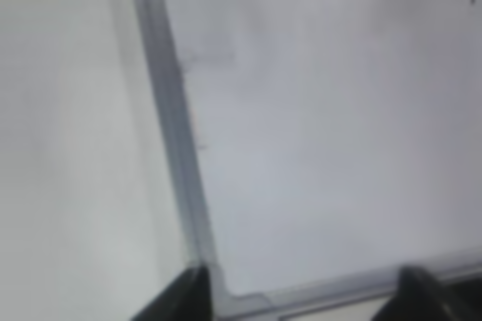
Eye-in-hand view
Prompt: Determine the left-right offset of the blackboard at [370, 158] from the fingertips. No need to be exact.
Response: 44 mm to the right.

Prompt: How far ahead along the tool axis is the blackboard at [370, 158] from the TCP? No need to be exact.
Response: 173 mm.

